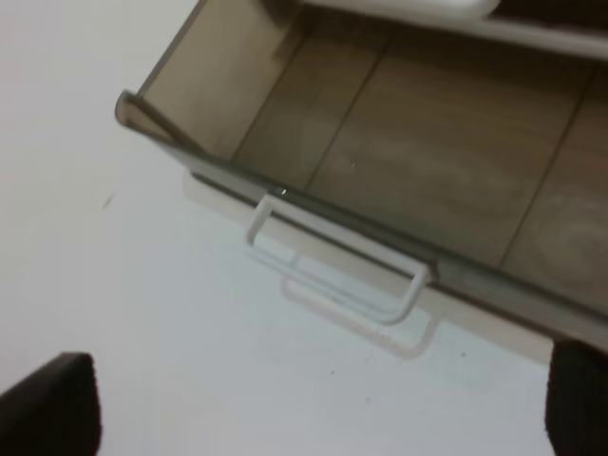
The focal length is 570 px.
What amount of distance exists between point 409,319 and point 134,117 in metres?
0.20

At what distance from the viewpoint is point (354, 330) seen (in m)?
0.34

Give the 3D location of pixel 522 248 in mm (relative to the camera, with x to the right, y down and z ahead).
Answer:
(126, 9, 328)

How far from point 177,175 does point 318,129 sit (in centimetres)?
11.6

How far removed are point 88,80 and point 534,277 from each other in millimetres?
410

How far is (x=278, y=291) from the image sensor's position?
0.37 meters

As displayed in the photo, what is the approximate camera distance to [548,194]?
0.34 meters

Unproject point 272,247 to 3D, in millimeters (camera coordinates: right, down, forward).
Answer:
(-20, 10, 386)

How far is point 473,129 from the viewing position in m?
0.37

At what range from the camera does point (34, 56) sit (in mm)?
560

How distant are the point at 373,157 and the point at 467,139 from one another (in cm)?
6.1

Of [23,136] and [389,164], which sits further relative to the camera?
[23,136]

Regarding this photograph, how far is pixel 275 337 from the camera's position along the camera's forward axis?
1.187 feet

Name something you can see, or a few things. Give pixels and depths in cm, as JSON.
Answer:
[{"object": "drawer", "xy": [409, 143], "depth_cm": 37.9}]

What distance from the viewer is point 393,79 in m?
0.40

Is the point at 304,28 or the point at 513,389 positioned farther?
the point at 304,28

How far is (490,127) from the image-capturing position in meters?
0.36
